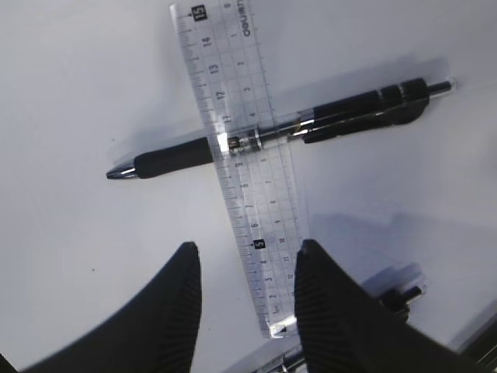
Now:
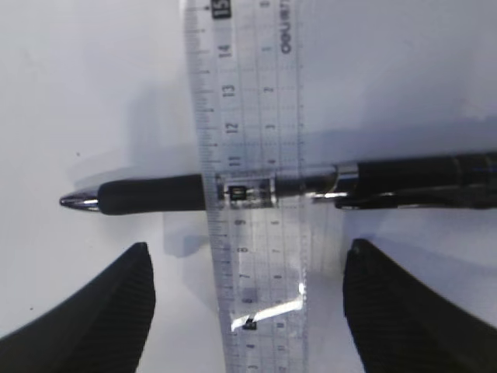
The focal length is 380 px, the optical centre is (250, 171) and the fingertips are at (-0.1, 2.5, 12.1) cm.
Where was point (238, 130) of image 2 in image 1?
[225, 96]
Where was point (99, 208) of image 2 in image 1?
[136, 174]
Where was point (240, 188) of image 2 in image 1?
[234, 139]
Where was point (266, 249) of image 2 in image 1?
[261, 181]
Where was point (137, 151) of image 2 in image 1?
[154, 129]
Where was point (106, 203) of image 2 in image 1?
[141, 167]
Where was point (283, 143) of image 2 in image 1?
[258, 99]
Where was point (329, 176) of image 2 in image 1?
[295, 120]
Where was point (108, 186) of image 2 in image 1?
[140, 157]
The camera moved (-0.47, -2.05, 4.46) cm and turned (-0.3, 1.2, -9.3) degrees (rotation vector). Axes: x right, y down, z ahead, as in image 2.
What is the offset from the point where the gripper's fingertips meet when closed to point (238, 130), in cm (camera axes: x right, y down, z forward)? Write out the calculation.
In image 1: (225, 96)
Lens distortion: small
Corrected for the turn = (225, 96) rotated by (0.3, -1.2, 9.3) degrees = (230, 90)
Shift in y = 90 - 130 = -40 px
Pixels from centre = 90 - 171 = -81 px
Depth = (focal length * move down - pixels from centre * move ahead) / shift = (380 * (-2.05) - (-81) * 4.46) / (-40) = (-779 - (-361.26)) / (-40) = -417.74 / (-40) = 10.4 cm
Right of the camera = (x - centre x) * depth / focal length = (238 - 250) * 10.4 / 380 = -0.3 cm
Down from the camera = (y - centre y) * depth / focal length = (130 - 171) * 10.4 / 380 = -1.1 cm
From the fingertips = (right, down, depth) - fingertips = (-0.3, -1.1, 10.4) - (-0.1, 2.5, 12.1) = (-0.2, -3.6, -1.7) cm
Would closing now pinch that exact spot? no
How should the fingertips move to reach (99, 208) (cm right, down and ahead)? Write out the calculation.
In image 1: (136, 174)
Lens distortion: small
Corrected for the turn = (136, 174) rotated by (0.3, -1.2, 9.3) degrees = (128, 153)
Shift in y = 153 - 208 = -55 px
Pixels from centre = 153 - 171 = -18 px
Depth = (focal length * move down - pixels from centre * move ahead) / shift = (380 * (-2.05) - (-18) * 4.46) / (-55) = (-779 - (-80.28)) / (-55) = -698.72 / (-55) = 12.7 cm
Right of the camera = (x - centre x) * depth / focal length = (99 - 250) * 12.7 / 380 = -5.0 cm
Down from the camera = (y - centre y) * depth / focal length = (208 - 171) * 12.7 / 380 = 1.2 cm
From the fingertips = (right, down, depth) - fingertips = (-5.0, 1.2, 12.7) - (-0.1, 2.5, 12.1) = (-4.9, -1.3, 0.6) cm
Would closing now pinch that exact spot? maybe
